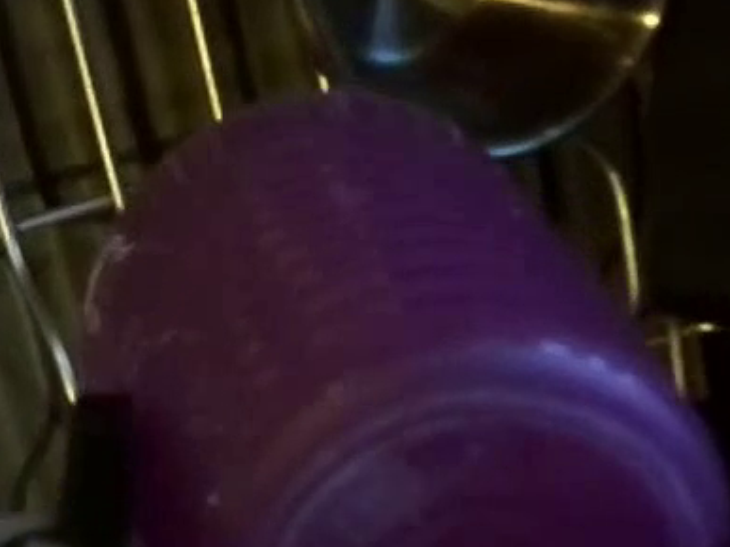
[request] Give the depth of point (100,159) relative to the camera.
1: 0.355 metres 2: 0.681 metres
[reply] 1
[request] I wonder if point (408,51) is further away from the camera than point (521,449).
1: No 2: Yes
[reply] 2
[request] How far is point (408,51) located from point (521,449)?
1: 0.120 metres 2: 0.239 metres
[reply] 2
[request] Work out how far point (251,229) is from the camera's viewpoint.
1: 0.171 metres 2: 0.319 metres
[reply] 1
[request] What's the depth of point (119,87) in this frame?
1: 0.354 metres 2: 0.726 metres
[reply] 1
